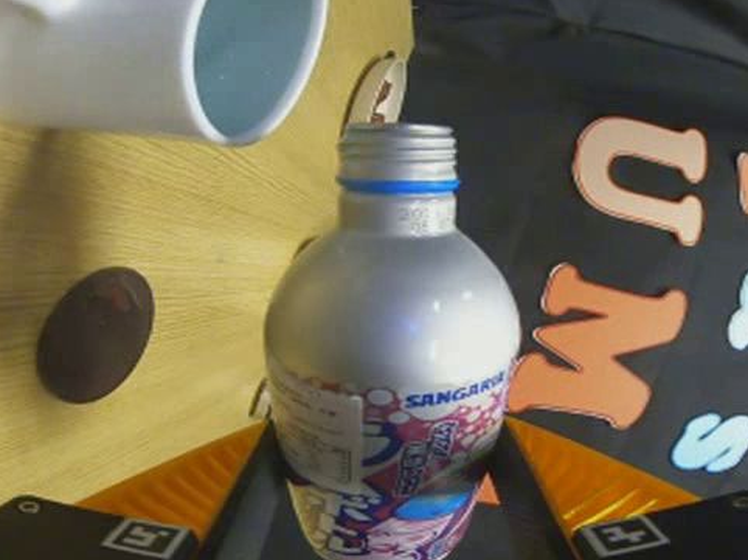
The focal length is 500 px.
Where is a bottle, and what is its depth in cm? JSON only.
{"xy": [391, 323], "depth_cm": 10.4}
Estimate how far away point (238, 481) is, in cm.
10.5
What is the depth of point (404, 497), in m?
0.12
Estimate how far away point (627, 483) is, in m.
0.10
